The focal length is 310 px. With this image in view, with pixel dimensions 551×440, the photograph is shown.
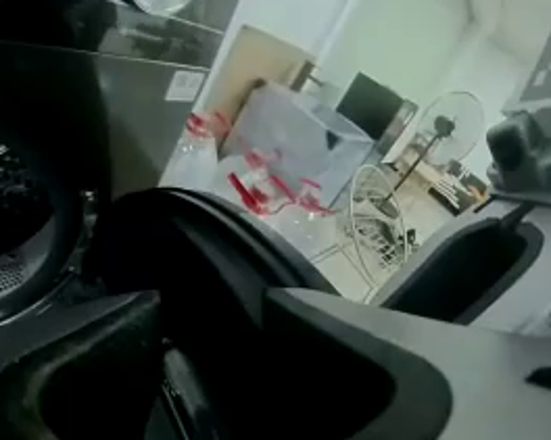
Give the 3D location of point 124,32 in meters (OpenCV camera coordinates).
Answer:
(-0.112, -0.139, 0.188)

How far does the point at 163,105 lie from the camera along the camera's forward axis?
0.27 meters

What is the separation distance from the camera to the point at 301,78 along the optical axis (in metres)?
1.53

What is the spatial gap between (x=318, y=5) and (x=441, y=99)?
203.6cm

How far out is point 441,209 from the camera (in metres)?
4.60

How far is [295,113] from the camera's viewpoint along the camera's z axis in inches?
51.97

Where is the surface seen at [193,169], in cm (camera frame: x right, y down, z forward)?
(-24.6, -14.6, 91.5)

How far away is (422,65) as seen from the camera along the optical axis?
3487 millimetres

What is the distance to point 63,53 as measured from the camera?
0.17 m

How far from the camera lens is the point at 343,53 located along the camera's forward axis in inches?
81.42

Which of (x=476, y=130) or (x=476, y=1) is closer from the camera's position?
(x=476, y=130)

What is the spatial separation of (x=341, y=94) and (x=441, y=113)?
3.844ft

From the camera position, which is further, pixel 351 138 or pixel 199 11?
pixel 351 138

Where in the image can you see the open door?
[178,263]

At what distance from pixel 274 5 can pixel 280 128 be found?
1.832ft

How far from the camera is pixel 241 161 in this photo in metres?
1.19

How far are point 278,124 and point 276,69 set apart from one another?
0.33 metres
